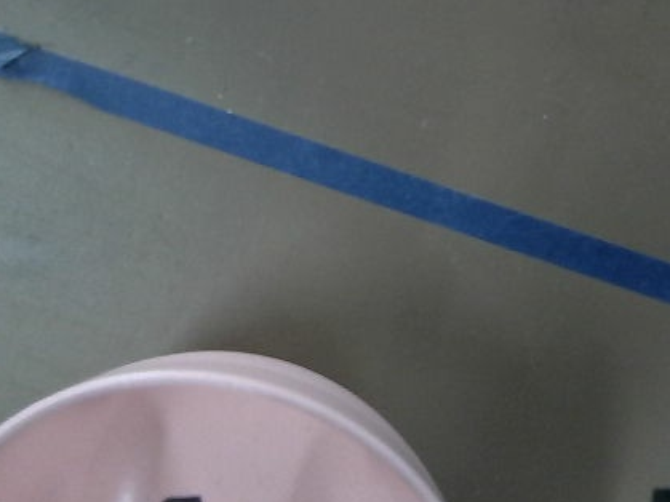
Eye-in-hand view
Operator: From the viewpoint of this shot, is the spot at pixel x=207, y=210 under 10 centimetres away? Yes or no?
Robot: no
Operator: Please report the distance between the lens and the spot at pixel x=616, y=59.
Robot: Somewhere near 17.5 centimetres.
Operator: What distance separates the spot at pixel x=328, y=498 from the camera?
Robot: The spot at pixel x=328, y=498 sits about 19.9 centimetres away.
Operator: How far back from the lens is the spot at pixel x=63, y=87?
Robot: Somewhere near 18.9 centimetres.
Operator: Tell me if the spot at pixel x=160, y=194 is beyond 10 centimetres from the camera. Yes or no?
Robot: yes
